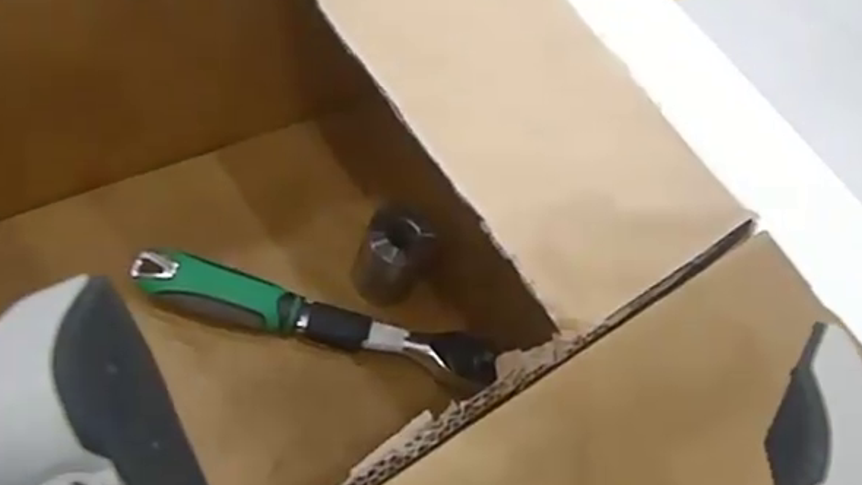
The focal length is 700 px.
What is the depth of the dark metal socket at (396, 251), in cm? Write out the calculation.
Actual size ≈ 5.5 cm
Endpoints: (373, 303), (413, 217)
Size in the image = √((413 - 373)² + (303 - 217)²) = 95 px
Distance from the camera = focal length × actual size / size in the image = 700 × 5.5 / 95 = 40.5 cm
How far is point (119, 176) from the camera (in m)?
0.381
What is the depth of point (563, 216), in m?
0.285
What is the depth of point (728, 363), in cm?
26.8
